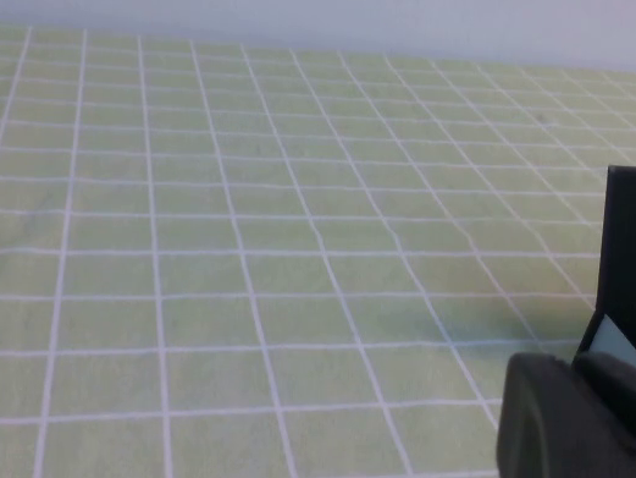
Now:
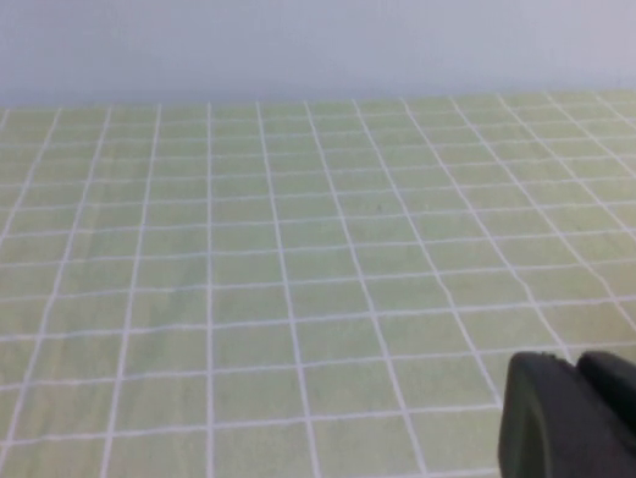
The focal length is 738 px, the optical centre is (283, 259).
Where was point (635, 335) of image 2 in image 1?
[493, 287]
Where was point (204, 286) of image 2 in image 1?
[61, 212]
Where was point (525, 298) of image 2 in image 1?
[393, 247]
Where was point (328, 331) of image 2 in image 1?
[193, 266]
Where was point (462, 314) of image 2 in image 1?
[331, 258]
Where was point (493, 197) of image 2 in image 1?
[372, 151]
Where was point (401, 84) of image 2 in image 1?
[290, 34]
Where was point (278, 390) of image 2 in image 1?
[133, 320]
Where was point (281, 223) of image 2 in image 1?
[153, 156]
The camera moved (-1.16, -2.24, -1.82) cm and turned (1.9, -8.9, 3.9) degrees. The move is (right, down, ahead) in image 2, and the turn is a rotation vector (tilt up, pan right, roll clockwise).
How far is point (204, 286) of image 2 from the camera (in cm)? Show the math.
Same point in image 1: (61, 212)
Lens distortion: small
Corrected for the turn = (61, 212) rotated by (-1.9, 8.9, -3.9) degrees = (180, 249)
Parallax in y = 249 − 286 = -37 px
Pixels from centre = 249 − 259 = -10 px
Depth = (focal length × move down − pixels from centre × move ahead) ÷ parallax = (738 × (-2.24) − (-10) × (-1.82)) ÷ (-37) = (-1653.12 − 18.2) ÷ (-37) = -1671.32 ÷ (-37) = 45.2 cm
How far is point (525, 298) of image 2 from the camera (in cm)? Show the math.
Same point in image 1: (393, 247)
Lens distortion: small
Corrected for the turn = (393, 247) rotated by (-1.9, 8.9, -3.9) degrees = (514, 260)
Parallax in y = 260 − 298 = -38 px
Pixels from centre = 260 − 259 = 1 px
Depth = (focal length × move down − pixels from centre × move ahead) ÷ parallax = (738 × (-2.24) − 1 × (-1.82)) ÷ (-38) = (-1653.12 − (-1.82)) ÷ (-38) = -1651.3 ÷ (-38) = 43.5 cm
